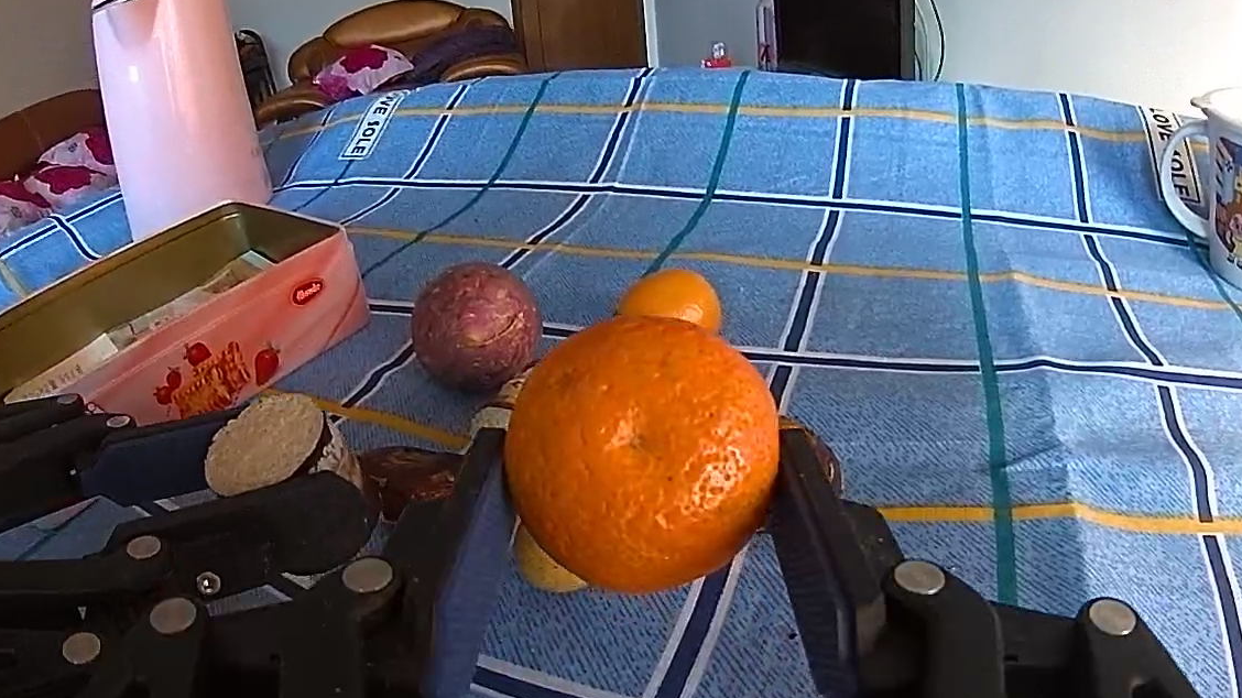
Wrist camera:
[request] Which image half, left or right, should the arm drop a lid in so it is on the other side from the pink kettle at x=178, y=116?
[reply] right
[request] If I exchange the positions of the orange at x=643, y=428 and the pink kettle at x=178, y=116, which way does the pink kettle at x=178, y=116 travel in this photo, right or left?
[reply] right
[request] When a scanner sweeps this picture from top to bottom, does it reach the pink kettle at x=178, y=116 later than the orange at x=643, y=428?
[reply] no
